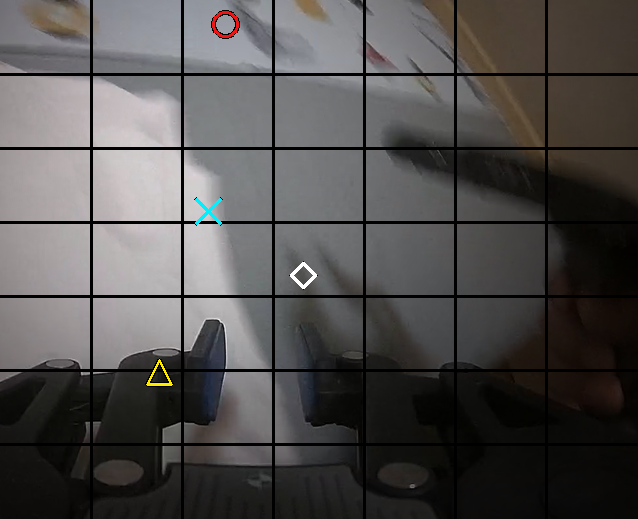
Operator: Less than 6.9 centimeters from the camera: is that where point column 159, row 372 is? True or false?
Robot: False.
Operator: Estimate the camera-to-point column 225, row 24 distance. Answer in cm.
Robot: 46.9 centimeters.
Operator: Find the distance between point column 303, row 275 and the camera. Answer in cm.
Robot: 38.0 centimeters.
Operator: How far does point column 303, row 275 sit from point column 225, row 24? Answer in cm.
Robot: 29.1 centimeters.
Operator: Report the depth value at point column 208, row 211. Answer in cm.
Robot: 34.2 centimeters.
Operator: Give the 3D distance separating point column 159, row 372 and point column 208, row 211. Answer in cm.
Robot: 25.6 centimeters.
